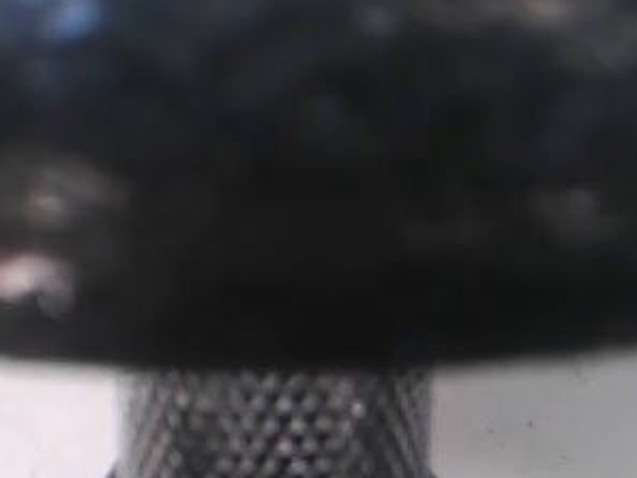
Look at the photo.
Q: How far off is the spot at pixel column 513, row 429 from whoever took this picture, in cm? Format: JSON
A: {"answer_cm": 14.3}
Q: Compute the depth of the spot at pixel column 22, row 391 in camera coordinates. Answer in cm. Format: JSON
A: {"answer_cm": 16.0}
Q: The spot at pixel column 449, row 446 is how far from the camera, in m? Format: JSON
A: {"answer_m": 0.146}
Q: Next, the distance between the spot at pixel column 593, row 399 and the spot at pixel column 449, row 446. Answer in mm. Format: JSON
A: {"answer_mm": 20}
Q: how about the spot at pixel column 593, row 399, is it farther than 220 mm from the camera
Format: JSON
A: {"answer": false}
